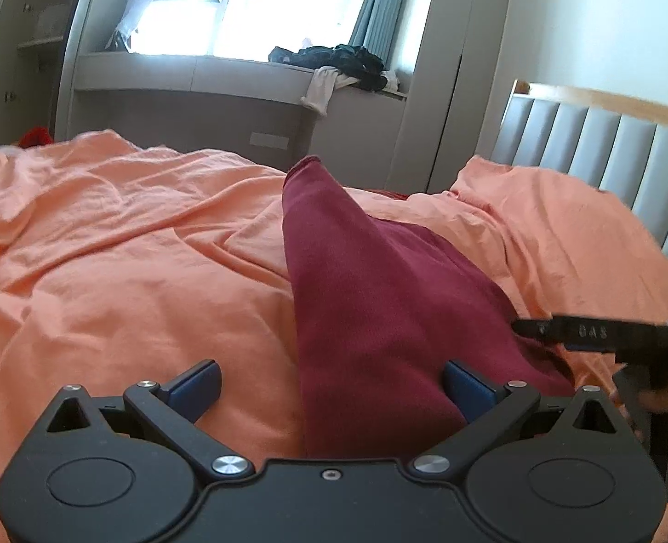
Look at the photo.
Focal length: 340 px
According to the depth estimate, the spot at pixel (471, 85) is 1.7 meters from the camera.
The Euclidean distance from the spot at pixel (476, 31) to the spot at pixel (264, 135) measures 1.5 meters.
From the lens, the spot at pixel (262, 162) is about 2.2 meters away.
